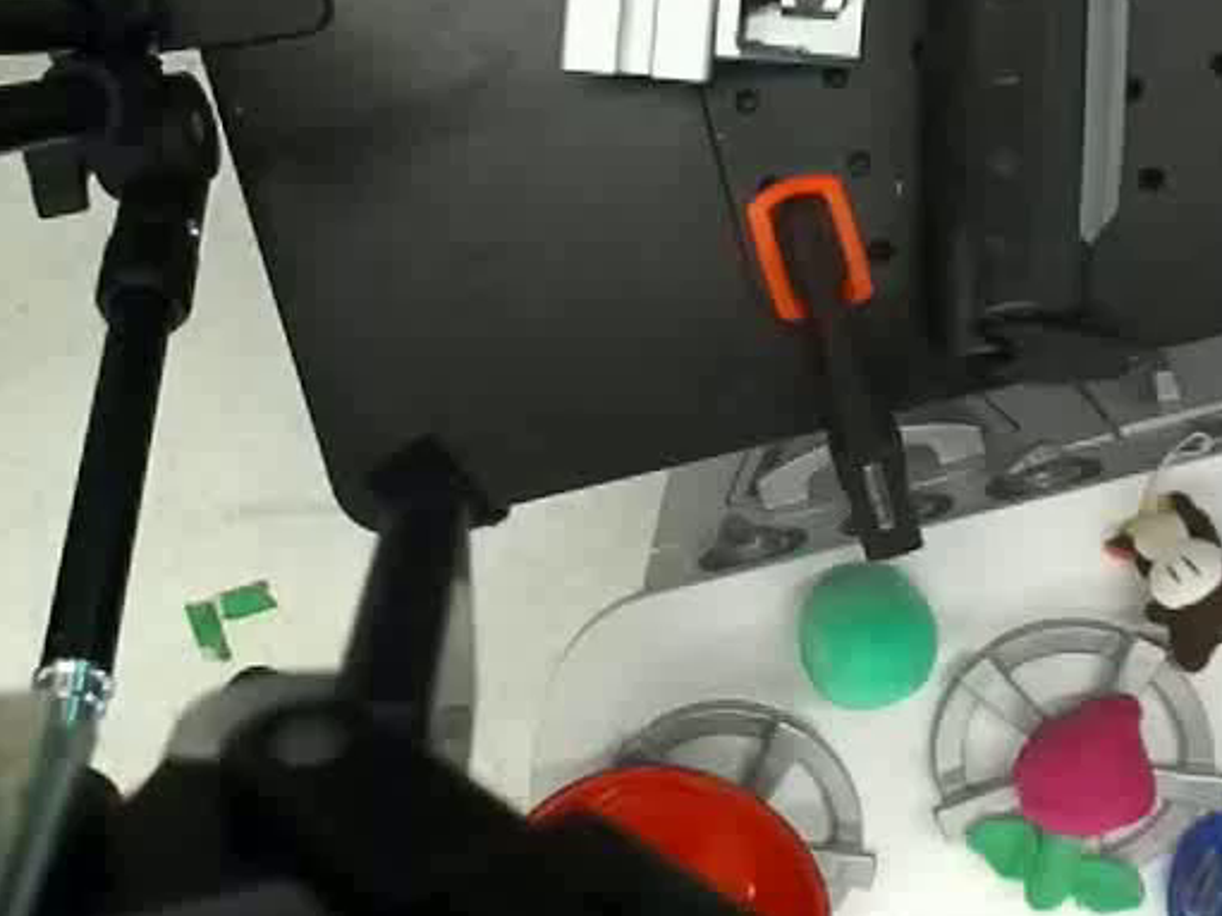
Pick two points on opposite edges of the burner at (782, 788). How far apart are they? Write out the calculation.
Real size ~ 11.8 cm
Endpoints: (664, 715), (862, 837)
Size in the image = sqrt((862 - 664)**2 + (837 - 715)**2) = 233 px
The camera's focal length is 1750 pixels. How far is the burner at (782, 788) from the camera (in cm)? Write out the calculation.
Depth = focal length * real size / size in the image = 1750 * 11.8 / 233 = 88.6 cm
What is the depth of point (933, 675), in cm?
88.3
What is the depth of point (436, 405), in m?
0.548
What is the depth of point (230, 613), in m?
1.415
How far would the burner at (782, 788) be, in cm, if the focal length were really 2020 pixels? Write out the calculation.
Depth = focal length * real size / size in the image = 2020 * 11.8 / 233 = 102.3 cm
